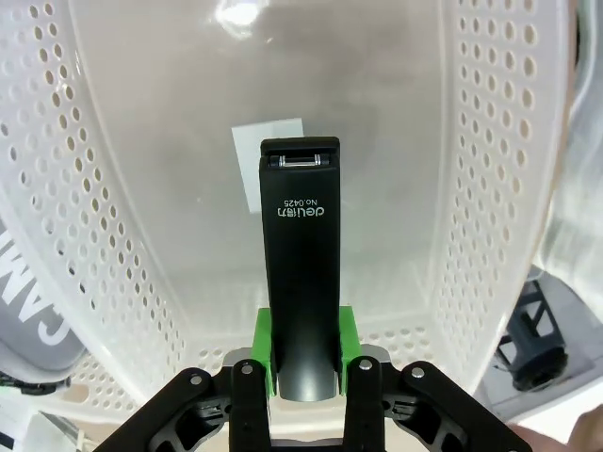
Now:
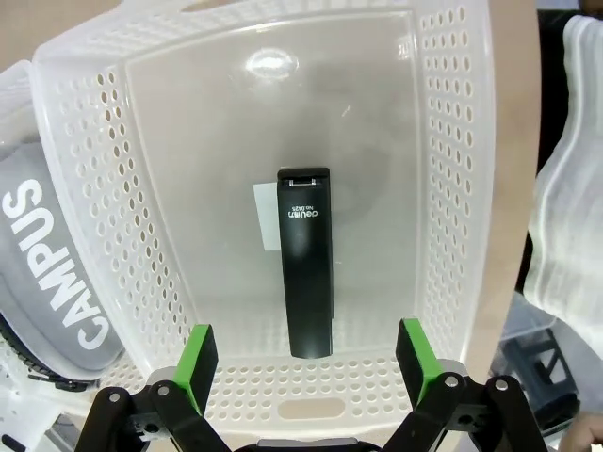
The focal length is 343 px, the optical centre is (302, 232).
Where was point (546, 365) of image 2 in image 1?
[532, 317]
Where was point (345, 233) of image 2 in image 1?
[352, 186]
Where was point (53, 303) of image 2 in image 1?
[5, 296]
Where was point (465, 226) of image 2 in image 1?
[518, 180]
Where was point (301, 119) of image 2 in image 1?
[295, 39]
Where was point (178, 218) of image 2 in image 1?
[139, 178]
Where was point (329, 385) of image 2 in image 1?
hidden
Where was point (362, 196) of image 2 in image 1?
[374, 139]
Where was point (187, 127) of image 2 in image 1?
[143, 59]
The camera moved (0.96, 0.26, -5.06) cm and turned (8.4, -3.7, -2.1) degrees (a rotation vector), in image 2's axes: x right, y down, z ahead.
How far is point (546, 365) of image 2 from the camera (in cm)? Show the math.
Match in image 1: (532, 317)
Lens distortion: too large to triangulate
Depth: about 129.7 cm
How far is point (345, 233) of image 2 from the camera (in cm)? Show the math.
Match in image 1: (352, 186)
Lens distortion: small
Without the rotation = (352, 186) rotated by (-8.4, 3.7, 2.1) degrees = (375, 239)
Disparity in x = 375 - 345 = 30 px
Pixels from centre = 375 - 302 = 73 px
Depth = (focal length * move right - pixels from centre * move ahead) / disparity = (343 * 0.96 - 73 * (-5.06)) / 30 = (329.28 - (-369.38)) / 30 = 698.66 / 30 = 23.3 cm
